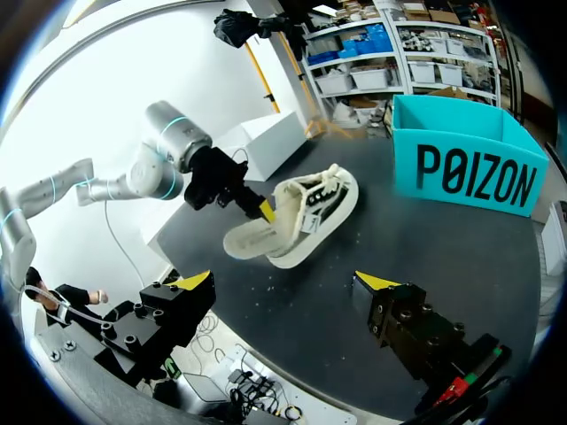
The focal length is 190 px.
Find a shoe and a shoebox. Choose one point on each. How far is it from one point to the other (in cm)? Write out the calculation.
Shoe: at (314, 203), depth ≈ 32.4 cm
Shoebox: at (268, 139), depth ≈ 59.2 cm
Difference across the image ≈ 24.6 cm
Depth difference = 59.2 - 32.4 = 26.8 cm
Distance = √(difference across the image² + depth difference²) = √(24.6² + 26.8²) = 36.4 cm
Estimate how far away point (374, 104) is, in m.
1.892
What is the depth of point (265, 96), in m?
1.394
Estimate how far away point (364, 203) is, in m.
0.381
